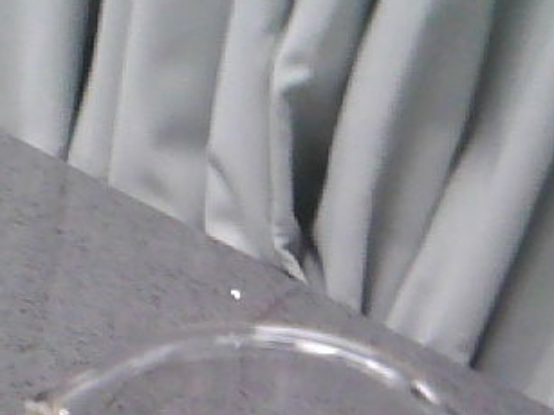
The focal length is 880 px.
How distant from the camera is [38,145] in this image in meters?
0.658

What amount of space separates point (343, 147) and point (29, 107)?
10.07 inches

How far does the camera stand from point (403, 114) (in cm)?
50.5

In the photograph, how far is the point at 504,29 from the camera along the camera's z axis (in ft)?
1.654

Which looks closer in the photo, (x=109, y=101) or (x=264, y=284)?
(x=264, y=284)

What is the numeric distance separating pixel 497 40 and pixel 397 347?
189 millimetres

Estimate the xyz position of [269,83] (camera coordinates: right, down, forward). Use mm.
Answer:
(-4, -73, 531)

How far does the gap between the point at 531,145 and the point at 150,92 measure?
24.8cm

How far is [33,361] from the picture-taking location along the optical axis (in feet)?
1.461

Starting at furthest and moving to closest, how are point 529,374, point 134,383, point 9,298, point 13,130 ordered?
point 13,130 > point 529,374 > point 9,298 > point 134,383

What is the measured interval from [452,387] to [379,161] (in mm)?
139

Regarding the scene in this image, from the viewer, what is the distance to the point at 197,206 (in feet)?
2.023

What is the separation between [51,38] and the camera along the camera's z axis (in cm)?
62.3

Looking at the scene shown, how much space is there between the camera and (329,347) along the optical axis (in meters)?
0.109

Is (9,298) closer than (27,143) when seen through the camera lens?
Yes

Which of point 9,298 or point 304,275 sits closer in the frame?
point 9,298

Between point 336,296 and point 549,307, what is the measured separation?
0.428 ft

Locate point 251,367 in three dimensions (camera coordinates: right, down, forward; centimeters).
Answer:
(-0.3, 2.0, 10.7)

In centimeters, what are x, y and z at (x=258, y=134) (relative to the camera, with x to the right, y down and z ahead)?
(-1.1, -4.5, 55.4)

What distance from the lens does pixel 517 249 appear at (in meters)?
0.515

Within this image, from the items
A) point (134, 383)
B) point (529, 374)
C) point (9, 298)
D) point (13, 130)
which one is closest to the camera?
point (134, 383)

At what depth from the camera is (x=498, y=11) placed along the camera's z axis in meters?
0.501

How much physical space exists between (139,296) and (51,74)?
0.201 metres
